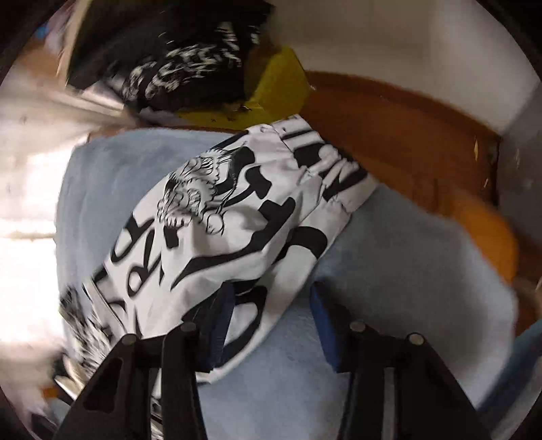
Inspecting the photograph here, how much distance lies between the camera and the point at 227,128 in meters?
0.73

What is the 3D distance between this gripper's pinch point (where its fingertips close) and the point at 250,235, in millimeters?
41

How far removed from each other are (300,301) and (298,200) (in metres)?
0.06

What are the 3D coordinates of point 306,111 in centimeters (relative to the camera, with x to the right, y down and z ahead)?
(11.8, -42.1, 61.7)

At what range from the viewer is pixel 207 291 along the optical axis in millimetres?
112

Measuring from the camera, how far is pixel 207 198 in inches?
6.03

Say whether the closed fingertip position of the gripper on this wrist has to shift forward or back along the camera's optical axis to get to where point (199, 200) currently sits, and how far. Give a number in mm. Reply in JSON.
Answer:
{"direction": "forward", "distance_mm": 25}

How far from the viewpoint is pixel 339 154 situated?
0.13m

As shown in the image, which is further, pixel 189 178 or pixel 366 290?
pixel 189 178

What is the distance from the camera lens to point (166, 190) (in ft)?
0.59

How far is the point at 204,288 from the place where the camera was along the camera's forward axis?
11.2 cm

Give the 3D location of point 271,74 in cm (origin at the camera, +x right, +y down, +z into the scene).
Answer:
(0.0, -47.7, 48.7)

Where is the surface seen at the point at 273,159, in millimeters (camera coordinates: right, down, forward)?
(2, -53, 141)

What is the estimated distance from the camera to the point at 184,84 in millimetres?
358

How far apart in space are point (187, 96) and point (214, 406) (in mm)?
572

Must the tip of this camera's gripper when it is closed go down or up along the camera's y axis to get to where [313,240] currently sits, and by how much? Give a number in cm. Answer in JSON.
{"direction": "up", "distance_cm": 3.3}

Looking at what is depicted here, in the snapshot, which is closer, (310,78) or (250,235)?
(250,235)

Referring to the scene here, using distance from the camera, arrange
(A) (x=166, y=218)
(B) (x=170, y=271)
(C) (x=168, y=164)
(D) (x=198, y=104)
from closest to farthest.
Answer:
(B) (x=170, y=271) → (A) (x=166, y=218) → (C) (x=168, y=164) → (D) (x=198, y=104)

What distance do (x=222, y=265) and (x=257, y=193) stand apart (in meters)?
0.05

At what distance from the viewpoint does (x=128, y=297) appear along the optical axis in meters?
0.21

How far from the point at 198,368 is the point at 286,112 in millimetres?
688

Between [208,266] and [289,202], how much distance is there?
2.37 inches

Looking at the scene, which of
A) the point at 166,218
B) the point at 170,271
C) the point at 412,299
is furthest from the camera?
the point at 166,218

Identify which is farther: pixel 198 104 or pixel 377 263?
pixel 198 104

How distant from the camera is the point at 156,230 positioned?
18.0 cm

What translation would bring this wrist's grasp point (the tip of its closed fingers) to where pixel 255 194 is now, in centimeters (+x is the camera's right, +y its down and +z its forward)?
(-1.2, -6.2, 0.6)

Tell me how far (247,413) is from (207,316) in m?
0.12
